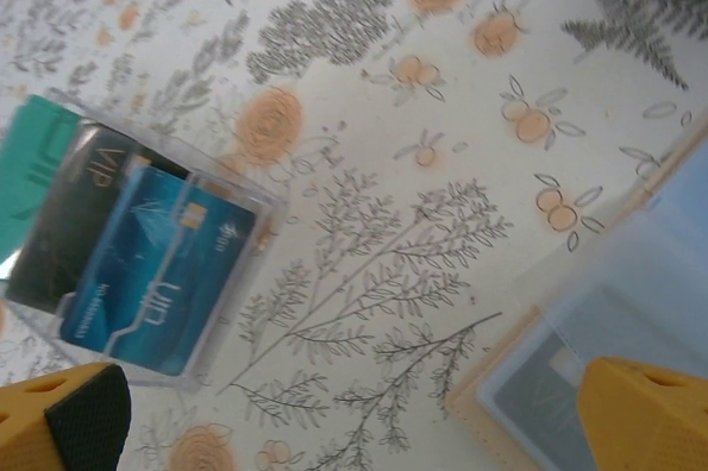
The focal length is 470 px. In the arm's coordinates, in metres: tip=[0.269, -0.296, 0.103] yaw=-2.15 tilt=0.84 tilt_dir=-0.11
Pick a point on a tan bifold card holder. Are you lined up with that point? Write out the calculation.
Tan bifold card holder: at (633, 305)
Going straight down, the gripper lands at: (467, 363)
Offset right in the picture ~ 0.056 m
Offset up in the picture ~ 0.019 m
Picture right, in the arm's axes = (cos(yaw), sin(yaw)) = (cos(-2.15), sin(-2.15)) = (-0.547, -0.837)
Picture up, in the arm's axes = (-sin(yaw), cos(yaw)) = (0.837, -0.547)
Move = offset right * picture right + offset up * picture up = 0.056 * (-0.547, -0.837) + 0.019 * (0.837, -0.547) = (-0.015, -0.057) m
Target = tip + move = (0.269, -0.296) + (-0.015, -0.057) = (0.254, -0.353) m
Length of the move = sqrt((-0.015)**2 + (-0.057)**2) = 0.059 m
Lined up (within 0.02 m)? 0.059 >= 0.02, so no
